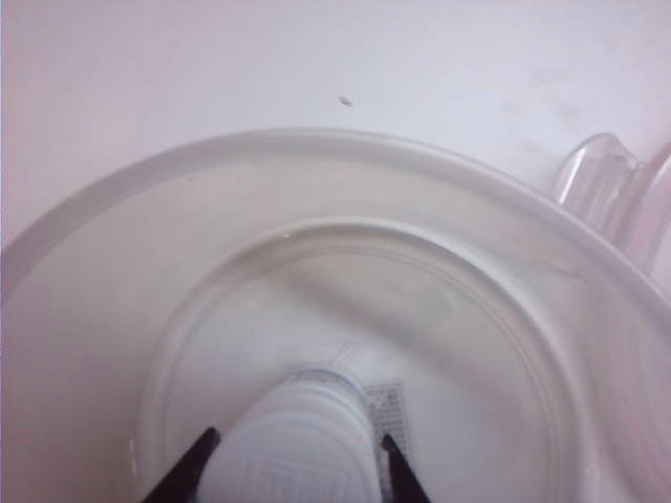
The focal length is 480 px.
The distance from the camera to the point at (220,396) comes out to 155mm.
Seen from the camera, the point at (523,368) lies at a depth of 139mm.
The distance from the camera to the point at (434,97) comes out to 149mm.
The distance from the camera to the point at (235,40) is 162mm.
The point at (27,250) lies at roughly 169mm from the camera.
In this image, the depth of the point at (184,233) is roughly 160mm.
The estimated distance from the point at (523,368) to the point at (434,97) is 86mm.
